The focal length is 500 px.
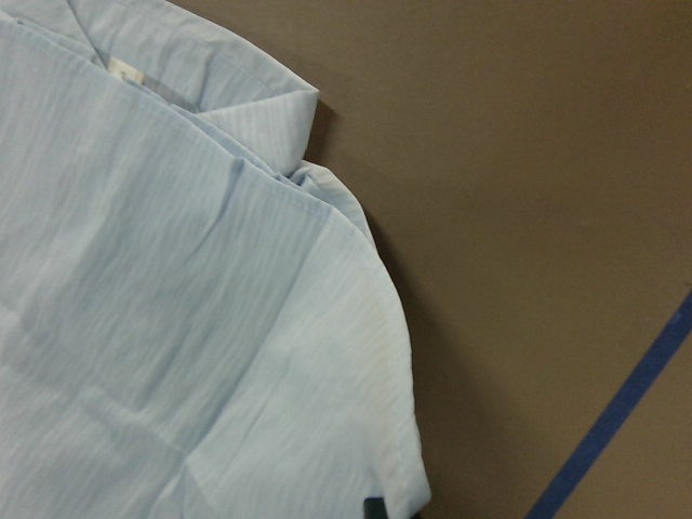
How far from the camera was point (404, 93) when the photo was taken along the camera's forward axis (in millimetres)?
251

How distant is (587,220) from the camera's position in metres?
0.23

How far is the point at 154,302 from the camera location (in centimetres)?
27.7

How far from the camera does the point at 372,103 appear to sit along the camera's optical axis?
0.25 m

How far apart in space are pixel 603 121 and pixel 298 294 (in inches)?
6.57

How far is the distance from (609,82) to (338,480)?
0.21m

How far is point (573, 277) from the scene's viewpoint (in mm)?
235

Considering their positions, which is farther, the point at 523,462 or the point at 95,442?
the point at 95,442

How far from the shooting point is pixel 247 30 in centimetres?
26.8

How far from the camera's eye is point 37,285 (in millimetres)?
293

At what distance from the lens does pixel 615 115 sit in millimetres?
231

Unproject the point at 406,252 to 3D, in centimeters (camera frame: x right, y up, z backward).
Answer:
(2.9, 0.3, -25.1)

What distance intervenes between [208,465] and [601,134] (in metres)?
0.25

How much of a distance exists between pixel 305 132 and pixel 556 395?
175mm

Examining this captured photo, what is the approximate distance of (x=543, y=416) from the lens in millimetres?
237

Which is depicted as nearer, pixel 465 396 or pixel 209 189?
pixel 465 396

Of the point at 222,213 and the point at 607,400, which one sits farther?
the point at 222,213

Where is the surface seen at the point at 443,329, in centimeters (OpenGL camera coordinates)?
(4.7, -3.5, -24.6)

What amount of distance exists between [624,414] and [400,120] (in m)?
0.17

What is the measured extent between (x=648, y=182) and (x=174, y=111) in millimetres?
240

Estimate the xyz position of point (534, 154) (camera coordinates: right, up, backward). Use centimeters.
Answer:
(8.9, 5.0, -23.8)
